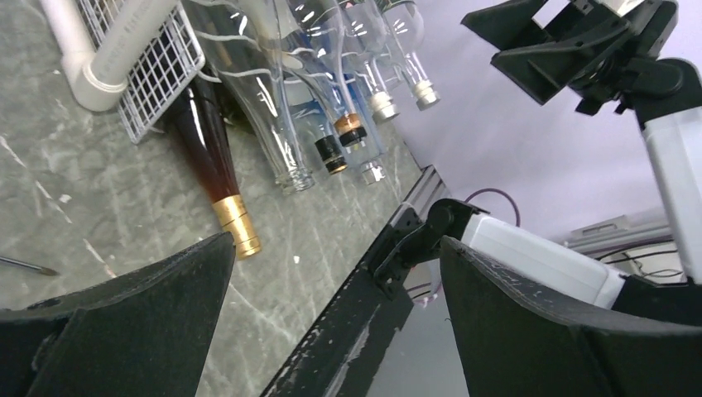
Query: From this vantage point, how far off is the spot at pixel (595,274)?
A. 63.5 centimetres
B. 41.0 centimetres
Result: B. 41.0 centimetres
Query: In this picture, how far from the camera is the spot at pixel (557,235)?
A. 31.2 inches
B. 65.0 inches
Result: A. 31.2 inches
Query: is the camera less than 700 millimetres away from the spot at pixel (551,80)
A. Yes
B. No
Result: A. Yes
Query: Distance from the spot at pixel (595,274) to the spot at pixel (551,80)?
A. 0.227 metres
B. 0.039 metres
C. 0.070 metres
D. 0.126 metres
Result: A. 0.227 metres
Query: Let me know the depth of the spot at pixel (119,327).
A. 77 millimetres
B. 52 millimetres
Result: A. 77 millimetres
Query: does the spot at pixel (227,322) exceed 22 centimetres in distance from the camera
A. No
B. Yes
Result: B. Yes
